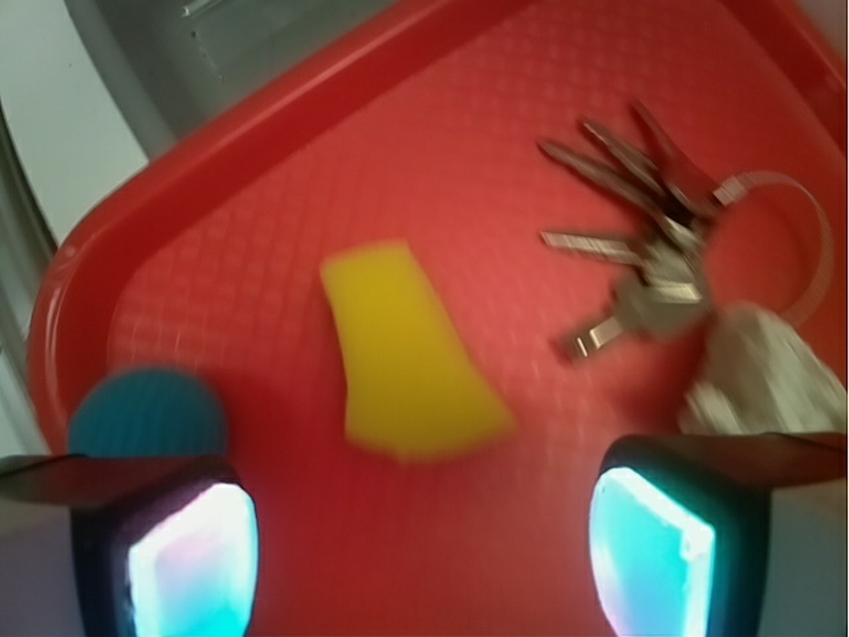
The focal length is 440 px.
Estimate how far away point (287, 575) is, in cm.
13.0
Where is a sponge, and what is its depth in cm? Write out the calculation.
Pixel: (403, 347)
Endpoints: (328, 260), (447, 454)
Apparent size = √((447 − 328)² + (454 − 260)²) = 228 px
Real size ≈ 5.7 cm
Distance = focal length × real size ÷ apparent size = 440 × 5.7 ÷ 228 = 11.0 cm
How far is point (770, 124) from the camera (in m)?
0.143
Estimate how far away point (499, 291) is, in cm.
13.8
